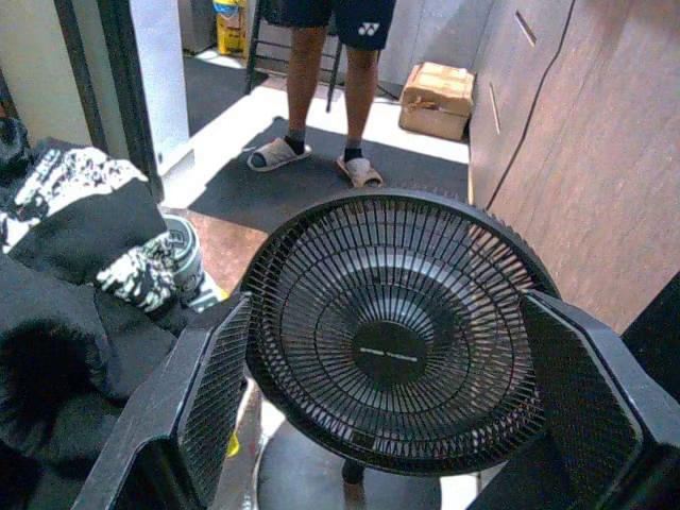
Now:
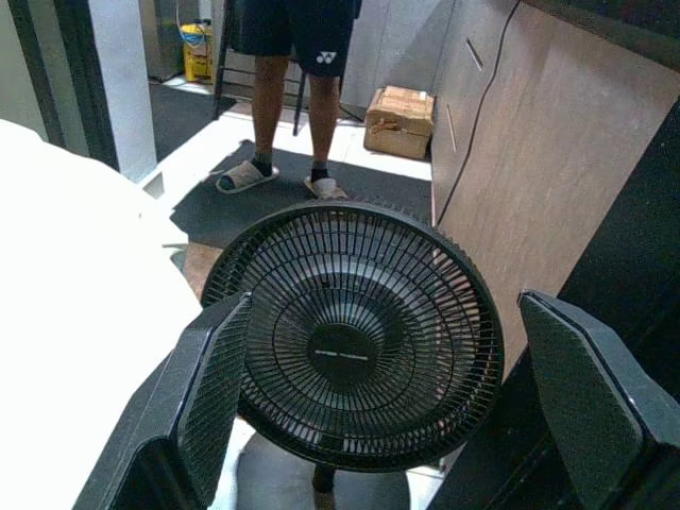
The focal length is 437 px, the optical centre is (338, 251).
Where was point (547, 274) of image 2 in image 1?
[617, 274]
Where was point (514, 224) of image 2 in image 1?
[573, 216]
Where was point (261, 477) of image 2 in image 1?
[291, 465]
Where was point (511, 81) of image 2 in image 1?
[573, 57]
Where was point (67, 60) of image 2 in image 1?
[102, 29]
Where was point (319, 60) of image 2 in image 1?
[361, 31]
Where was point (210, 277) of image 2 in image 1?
[252, 266]
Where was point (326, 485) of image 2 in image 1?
[356, 476]
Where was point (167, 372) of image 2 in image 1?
on the gripper
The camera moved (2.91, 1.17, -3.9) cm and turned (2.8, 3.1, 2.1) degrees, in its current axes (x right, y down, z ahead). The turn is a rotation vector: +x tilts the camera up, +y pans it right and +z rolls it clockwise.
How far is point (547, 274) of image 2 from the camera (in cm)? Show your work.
In image 1: (617, 274)
Lens distortion: small
Without the rotation = (617, 274) rotated by (-2.8, -3.1, -2.1) degrees = (587, 285)
Shift in x = 587 − 547 = 40 px
Pixels from centre = 587 − 338 = 249 px
Depth = (focal length × move right − pixels from centre × move ahead) ÷ shift = (437 × 2.91 − 249 × (-3.9)) ÷ 40 = (1271.67 − (-971.1)) ÷ 40 = 2242.77 ÷ 40 = 56.1 cm
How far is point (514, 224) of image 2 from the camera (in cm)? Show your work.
In image 1: (573, 216)
Lens distortion: small
Without the rotation = (573, 216) rotated by (-2.8, -3.1, -2.1) degrees = (542, 230)
Shift in x = 542 − 514 = 28 px
Pixels from centre = 542 − 338 = 204 px
Depth = (focal length × move right − pixels from centre × move ahead) ÷ shift = (437 × 2.91 − 204 × (-3.9)) ÷ 28 = (1271.67 − (-795.6)) ÷ 28 = 2067.27 ÷ 28 = 73.8 cm
